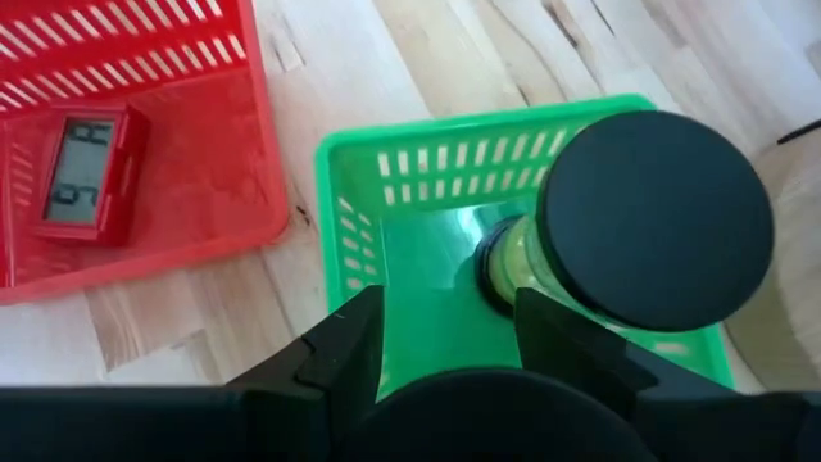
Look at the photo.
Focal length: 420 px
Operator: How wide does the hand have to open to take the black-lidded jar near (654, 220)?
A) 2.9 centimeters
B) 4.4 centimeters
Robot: B
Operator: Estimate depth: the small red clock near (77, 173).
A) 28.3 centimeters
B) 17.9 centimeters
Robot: B
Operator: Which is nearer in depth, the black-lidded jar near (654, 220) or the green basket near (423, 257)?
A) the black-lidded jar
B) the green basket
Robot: A
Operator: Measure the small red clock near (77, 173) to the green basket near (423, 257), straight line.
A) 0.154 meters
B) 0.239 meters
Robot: A
